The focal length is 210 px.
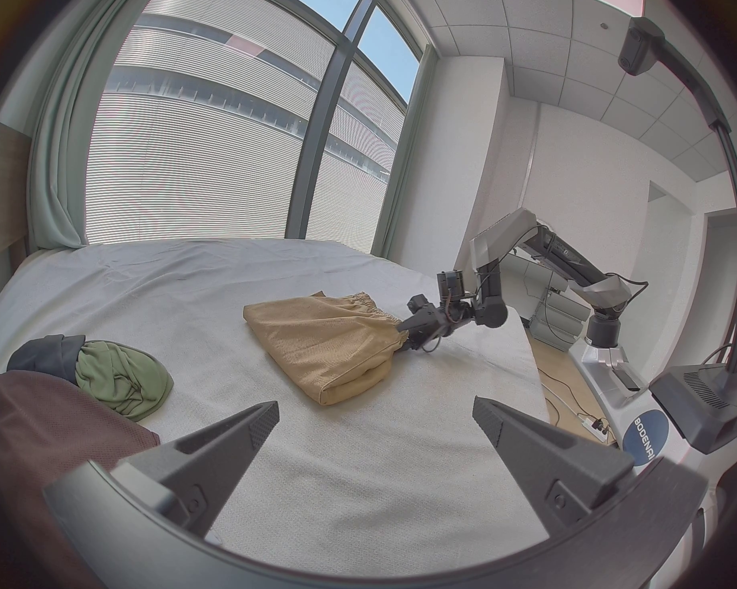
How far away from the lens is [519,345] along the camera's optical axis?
22.54 inches

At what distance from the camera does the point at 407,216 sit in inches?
80.42

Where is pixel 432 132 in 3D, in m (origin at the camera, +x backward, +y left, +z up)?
(-1.730, -0.639, 1.647)

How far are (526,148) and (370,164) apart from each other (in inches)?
76.71

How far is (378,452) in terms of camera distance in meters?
0.20

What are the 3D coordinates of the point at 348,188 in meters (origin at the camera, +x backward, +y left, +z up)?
(-1.637, 0.174, 0.897)

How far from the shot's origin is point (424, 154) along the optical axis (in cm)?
181.8

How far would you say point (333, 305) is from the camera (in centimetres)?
41.9

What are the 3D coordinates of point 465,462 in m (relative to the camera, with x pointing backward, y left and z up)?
(-0.195, -0.120, -0.207)

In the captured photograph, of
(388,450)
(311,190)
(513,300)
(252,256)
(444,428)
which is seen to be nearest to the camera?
(388,450)

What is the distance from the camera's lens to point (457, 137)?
1.64m

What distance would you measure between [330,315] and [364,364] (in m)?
0.13

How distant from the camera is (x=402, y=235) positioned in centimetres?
210.9

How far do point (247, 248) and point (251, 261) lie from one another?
0.734ft

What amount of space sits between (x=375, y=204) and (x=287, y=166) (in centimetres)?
95.4

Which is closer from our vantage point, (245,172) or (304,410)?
(304,410)

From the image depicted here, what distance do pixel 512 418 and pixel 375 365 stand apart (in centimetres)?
25.1

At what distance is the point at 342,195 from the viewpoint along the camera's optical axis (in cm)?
162.5

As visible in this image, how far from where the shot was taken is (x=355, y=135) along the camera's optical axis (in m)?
1.45

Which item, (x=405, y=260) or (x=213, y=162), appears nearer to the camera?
(x=213, y=162)

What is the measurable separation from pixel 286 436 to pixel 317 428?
1.47 inches

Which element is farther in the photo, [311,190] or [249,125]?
[311,190]

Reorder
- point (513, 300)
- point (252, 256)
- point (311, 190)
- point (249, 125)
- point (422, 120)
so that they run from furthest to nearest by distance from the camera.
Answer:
point (513, 300) > point (422, 120) > point (311, 190) > point (249, 125) > point (252, 256)
